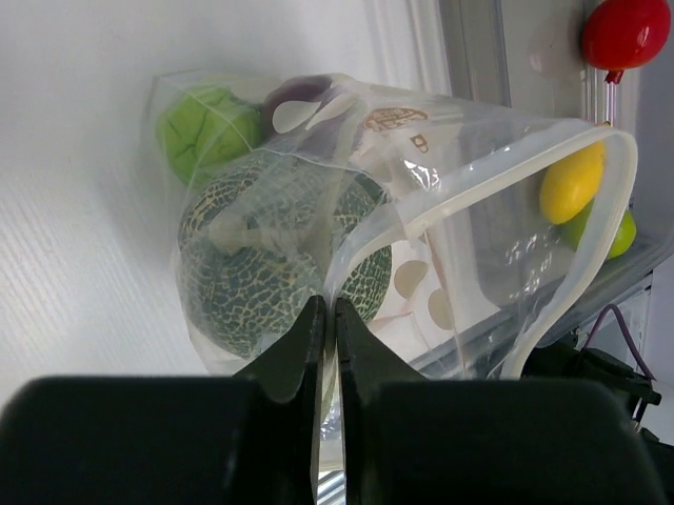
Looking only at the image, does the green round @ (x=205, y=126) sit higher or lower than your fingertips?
higher
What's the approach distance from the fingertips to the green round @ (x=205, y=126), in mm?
141 mm
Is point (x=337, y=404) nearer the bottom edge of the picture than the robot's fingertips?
yes
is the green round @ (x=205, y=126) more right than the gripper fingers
no
